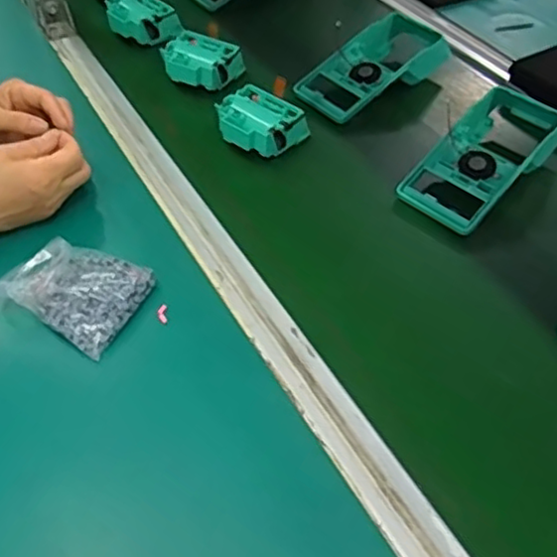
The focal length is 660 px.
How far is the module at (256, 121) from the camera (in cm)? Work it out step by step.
Edges: (216, 104), (300, 143)
True size ≈ 9.3 cm
Apparent size = √((300 - 216)² + (143 - 104)²) = 93 px
Distance from the camera = focal length · true size / apparent size = 660 · 9.3 / 93 = 66.0 cm
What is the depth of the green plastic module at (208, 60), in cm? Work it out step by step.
Edges: (159, 49), (241, 74)
True size ≈ 9.7 cm
Apparent size = √((241 - 159)² + (74 - 49)²) = 86 px
Distance from the camera = focal length · true size / apparent size = 660 · 9.7 / 86 = 74.4 cm
